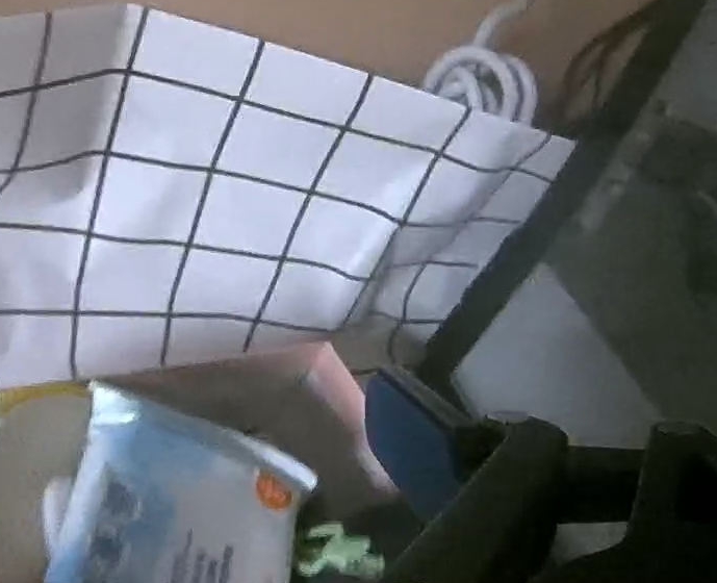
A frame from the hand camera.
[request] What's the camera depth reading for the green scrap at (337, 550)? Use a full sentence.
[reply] The camera is separated from the green scrap at (337, 550) by 10.3 inches.
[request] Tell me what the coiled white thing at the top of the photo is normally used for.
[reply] It looks like a cable, normally used to carry power or data.
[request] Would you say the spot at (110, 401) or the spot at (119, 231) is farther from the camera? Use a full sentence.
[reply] As for the spot at (110, 401) and the spot at (119, 231), the farther away is the spot at (119, 231).
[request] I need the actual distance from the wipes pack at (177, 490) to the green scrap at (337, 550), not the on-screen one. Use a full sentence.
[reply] distance from the wipes pack at (177, 490) to the green scrap at (337, 550) is roughly 2.4 inches
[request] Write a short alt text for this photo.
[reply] Cluttered surface with checked sheet, packet and dark gripper
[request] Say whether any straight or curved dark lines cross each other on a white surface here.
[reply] Yes, they form a grid.
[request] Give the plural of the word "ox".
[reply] Oxen
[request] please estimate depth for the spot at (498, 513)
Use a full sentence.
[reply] In camera coordinates, the spot at (498, 513) has a depth of 3.2 inches.
